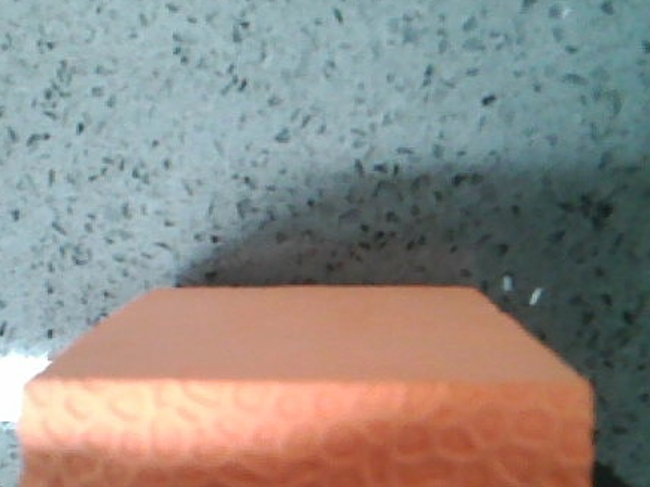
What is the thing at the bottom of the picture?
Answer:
An orange block-like piece with a textured front, possibly part of the gripper
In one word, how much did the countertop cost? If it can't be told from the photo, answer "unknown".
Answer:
Unknown
What depth would a depth sensor at the camera report for the table seen at x=199, y=100? A rough figure will do. Say it as you would aloud.
Answer:
Thirteen centimetres.
Which is further into the scene, pixel x=567, y=183 or the point seen at x=310, y=465?
Answer:
Pixel x=567, y=183.
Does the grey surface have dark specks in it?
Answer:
Yes, many dark specks
